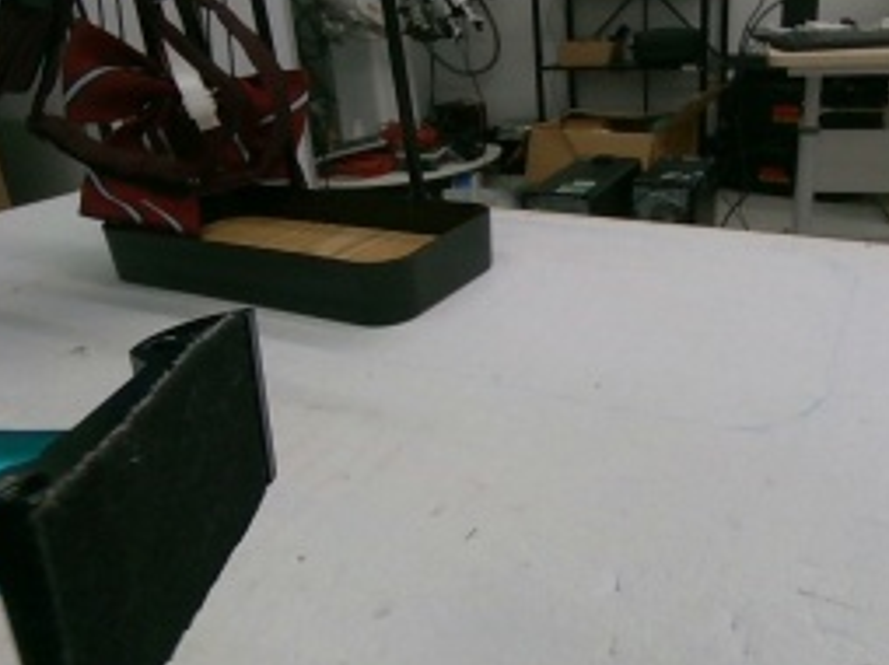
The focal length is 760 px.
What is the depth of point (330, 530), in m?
0.211
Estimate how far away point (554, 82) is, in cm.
319.1
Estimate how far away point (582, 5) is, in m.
3.089
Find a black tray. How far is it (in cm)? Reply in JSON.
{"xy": [358, 292], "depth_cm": 33.2}
